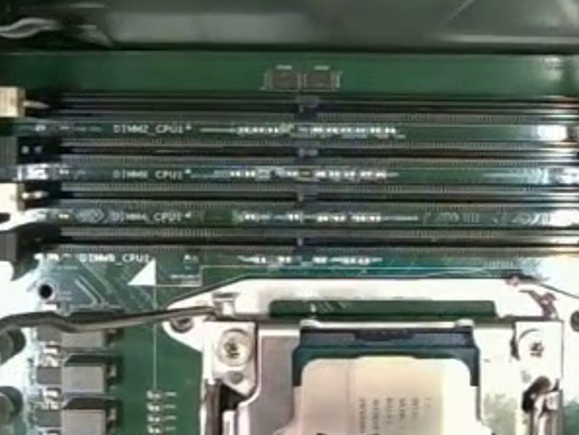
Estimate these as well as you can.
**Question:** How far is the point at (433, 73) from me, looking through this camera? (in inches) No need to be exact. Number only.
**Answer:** 7

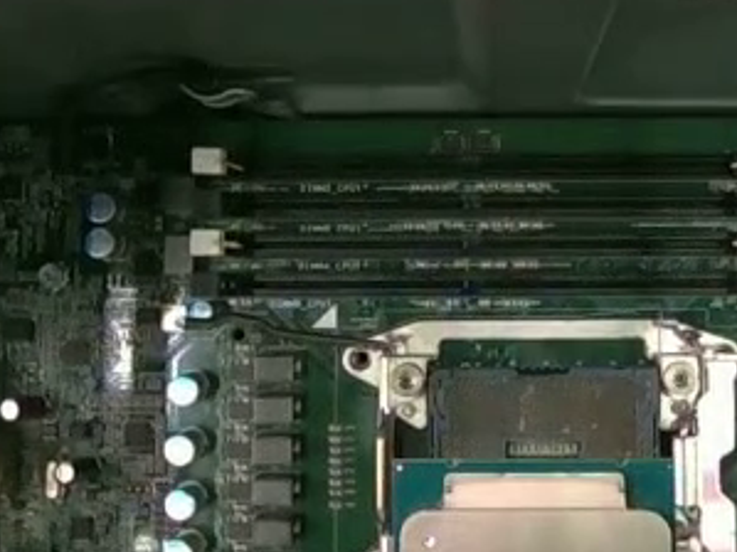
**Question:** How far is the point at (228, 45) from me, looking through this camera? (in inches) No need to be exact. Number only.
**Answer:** 8

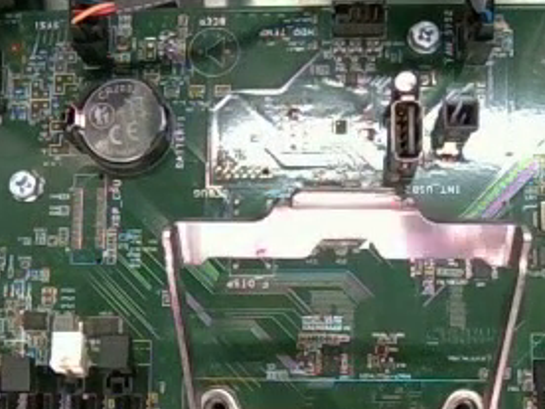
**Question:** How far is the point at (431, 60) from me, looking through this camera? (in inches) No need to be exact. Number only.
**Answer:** 7

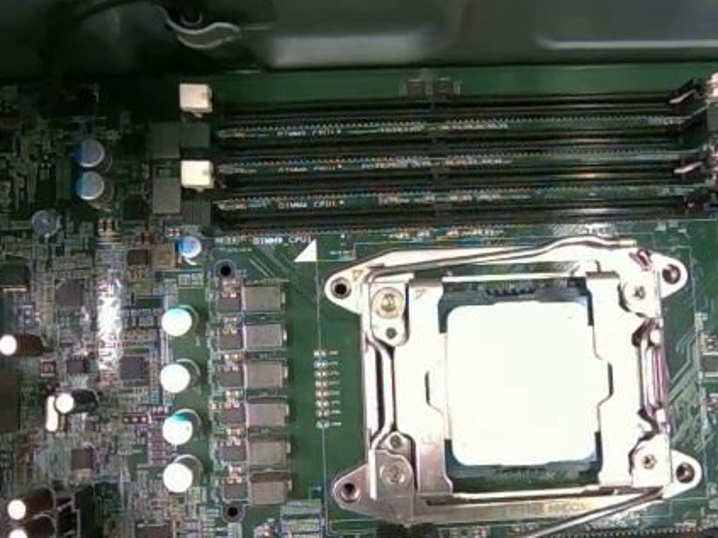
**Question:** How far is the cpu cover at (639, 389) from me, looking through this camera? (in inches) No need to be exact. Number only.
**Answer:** 7

